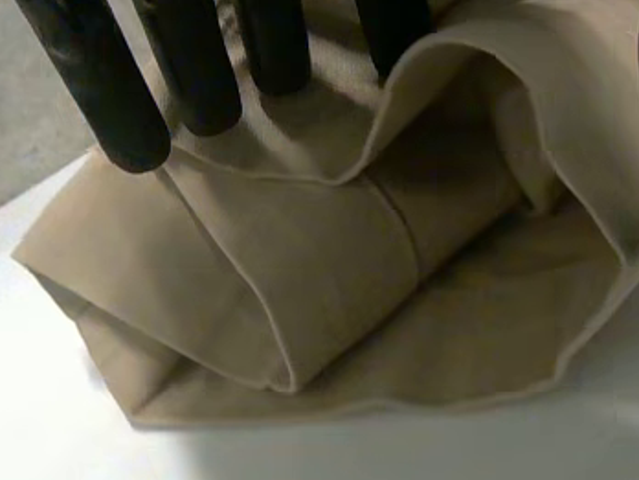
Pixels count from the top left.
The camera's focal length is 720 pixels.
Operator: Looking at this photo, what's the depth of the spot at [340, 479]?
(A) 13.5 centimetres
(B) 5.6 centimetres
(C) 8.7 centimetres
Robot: A
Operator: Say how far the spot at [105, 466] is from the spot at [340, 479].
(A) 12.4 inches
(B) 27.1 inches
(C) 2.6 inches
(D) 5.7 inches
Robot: C
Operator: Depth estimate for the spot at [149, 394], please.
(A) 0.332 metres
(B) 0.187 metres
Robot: B
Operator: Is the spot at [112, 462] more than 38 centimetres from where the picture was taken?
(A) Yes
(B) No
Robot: B
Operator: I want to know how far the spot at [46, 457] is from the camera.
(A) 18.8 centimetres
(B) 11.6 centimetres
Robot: A
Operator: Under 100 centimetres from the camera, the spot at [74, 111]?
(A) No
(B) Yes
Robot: B
